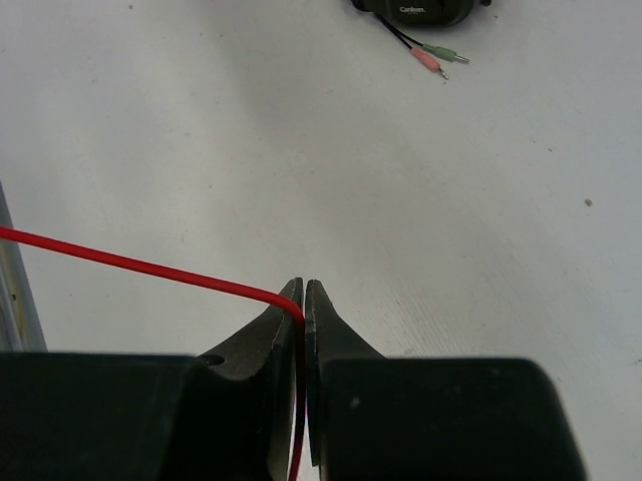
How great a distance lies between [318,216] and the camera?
357mm

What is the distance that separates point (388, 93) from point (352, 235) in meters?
0.149

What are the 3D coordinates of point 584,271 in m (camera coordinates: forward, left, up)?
(0.313, -0.212, -0.020)

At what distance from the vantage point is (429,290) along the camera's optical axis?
1.070 ft

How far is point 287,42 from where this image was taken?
0.415m

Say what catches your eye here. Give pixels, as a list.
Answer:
- black headset (416,9)
- red cable (131,263)

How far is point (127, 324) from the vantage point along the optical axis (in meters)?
0.354

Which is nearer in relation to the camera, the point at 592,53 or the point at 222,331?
the point at 222,331

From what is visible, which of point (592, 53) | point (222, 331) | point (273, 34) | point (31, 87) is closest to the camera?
point (222, 331)

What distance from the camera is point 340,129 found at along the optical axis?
378mm

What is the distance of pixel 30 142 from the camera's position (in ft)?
1.398

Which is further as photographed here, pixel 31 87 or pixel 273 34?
pixel 31 87

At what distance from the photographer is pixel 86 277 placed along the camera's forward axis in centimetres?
37.2

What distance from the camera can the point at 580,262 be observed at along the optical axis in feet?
1.035

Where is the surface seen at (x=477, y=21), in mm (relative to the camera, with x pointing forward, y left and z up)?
(390, -157, 226)

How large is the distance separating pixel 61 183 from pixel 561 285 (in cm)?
48.3

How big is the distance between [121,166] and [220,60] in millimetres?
154

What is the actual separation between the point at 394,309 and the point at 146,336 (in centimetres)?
21.9
